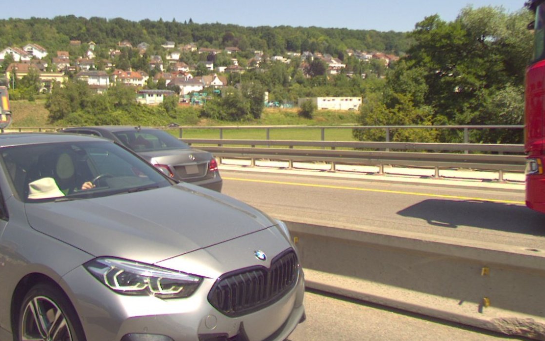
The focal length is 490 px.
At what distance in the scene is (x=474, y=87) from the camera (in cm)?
4767

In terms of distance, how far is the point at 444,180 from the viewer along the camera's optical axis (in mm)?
12360

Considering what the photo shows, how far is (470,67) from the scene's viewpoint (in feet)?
157

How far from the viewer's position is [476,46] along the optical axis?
165 feet

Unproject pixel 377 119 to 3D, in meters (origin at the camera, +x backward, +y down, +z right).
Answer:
(-50.57, -5.05, 10.13)

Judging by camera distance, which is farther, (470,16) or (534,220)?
(470,16)

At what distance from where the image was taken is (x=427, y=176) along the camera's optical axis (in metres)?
12.8

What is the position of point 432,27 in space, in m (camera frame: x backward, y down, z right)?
(-50.16, -13.78, 15.36)

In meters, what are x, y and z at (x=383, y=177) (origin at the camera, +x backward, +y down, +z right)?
(-12.94, 0.12, 2.68)

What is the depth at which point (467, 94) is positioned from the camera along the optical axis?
5089 centimetres

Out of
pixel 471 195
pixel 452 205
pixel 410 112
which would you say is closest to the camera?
pixel 452 205

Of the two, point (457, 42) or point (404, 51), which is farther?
point (404, 51)

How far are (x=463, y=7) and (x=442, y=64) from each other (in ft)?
24.7

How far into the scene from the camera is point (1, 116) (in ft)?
58.8

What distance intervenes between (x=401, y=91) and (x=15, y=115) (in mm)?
36372

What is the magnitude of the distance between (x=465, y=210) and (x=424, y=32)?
4606 centimetres

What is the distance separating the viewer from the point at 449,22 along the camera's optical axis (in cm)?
4755

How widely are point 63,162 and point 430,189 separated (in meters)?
8.74

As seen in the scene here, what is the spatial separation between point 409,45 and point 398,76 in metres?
5.71

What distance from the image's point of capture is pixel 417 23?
5066 centimetres

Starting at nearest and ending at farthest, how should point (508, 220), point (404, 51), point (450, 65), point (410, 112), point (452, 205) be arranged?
point (508, 220) < point (452, 205) < point (410, 112) < point (450, 65) < point (404, 51)

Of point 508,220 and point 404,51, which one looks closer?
point 508,220

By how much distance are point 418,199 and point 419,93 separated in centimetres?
3912
